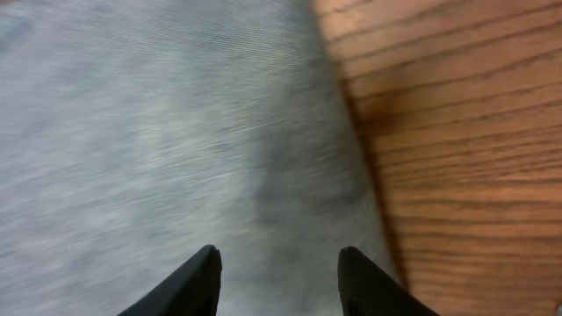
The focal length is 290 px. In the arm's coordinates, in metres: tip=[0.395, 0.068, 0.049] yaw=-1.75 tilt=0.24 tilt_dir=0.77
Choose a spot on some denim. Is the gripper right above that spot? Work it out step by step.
Denim: at (180, 147)
Going straight down, the gripper lands at: (300, 193)
Error right in the picture ≈ -0.068 m
Error up in the picture ≈ 0.020 m
Picture right, in the arm's axes = (cos(yaw), sin(yaw)) = (cos(-1.75), sin(-1.75)) = (-0.178, -0.984)
Picture up, in the arm's axes = (-sin(yaw), cos(yaw)) = (0.984, -0.178)
Move = error right × picture right + error up × picture up = -0.068 × (-0.178, -0.984) + 0.020 × (0.984, -0.178) = (0.032, 0.063) m
Target = tip + move = (0.395, 0.068) + (0.032, 0.063) = (0.427, 0.131) m
Distance to move = √(0.032² + 0.063²) = 0.071 m
Lined up (within 0.02 m)? 0.071 ≥ 0.02, so no
